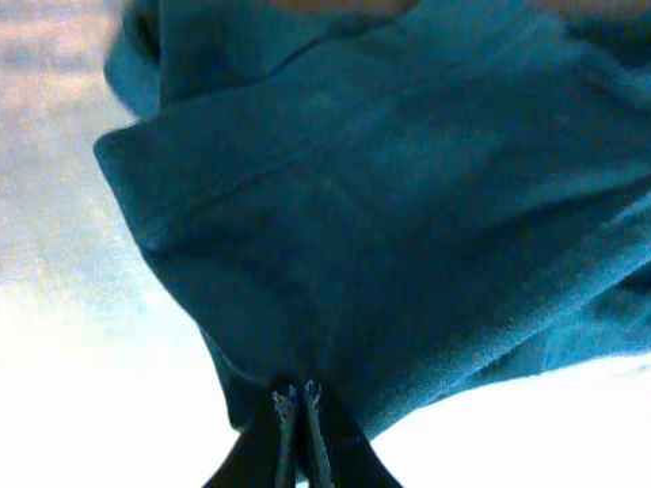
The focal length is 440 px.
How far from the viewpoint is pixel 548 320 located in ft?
0.54

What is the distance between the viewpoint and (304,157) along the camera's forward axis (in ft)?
0.52

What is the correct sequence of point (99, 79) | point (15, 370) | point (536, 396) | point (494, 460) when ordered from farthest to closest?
point (494, 460), point (536, 396), point (15, 370), point (99, 79)

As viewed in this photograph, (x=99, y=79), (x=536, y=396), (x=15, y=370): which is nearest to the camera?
(x=99, y=79)

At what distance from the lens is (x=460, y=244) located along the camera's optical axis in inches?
6.49

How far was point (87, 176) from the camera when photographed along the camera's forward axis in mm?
161

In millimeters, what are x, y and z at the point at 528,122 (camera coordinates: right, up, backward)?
(70, 42, -156)

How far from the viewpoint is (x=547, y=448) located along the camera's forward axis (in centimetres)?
26.3

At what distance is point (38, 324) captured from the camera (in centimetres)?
19.7

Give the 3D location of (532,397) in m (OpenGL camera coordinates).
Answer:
(0.110, -0.082, -0.239)

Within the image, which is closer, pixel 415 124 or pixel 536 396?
pixel 415 124

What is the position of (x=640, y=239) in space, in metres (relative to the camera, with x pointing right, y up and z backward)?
(0.112, 0.002, -0.161)

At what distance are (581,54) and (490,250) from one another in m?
0.07

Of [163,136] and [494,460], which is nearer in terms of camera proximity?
[163,136]

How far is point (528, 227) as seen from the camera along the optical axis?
0.532 ft

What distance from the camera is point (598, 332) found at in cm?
18.4

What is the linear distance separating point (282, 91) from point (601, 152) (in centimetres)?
11.3

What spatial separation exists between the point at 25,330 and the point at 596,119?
25.3cm

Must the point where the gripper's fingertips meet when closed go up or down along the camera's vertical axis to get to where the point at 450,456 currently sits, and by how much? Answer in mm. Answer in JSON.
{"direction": "down", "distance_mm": 92}

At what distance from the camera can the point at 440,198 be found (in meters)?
0.16

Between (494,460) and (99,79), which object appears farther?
(494,460)

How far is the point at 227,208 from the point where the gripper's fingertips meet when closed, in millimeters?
83

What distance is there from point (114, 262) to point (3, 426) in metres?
0.14

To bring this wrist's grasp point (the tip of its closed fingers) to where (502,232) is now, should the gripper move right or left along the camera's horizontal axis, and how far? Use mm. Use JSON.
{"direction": "right", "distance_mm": 70}

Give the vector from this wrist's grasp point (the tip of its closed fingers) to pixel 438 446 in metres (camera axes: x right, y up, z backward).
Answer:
(0.072, -0.084, -0.163)

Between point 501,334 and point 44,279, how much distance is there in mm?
188

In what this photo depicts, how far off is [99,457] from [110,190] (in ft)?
0.58
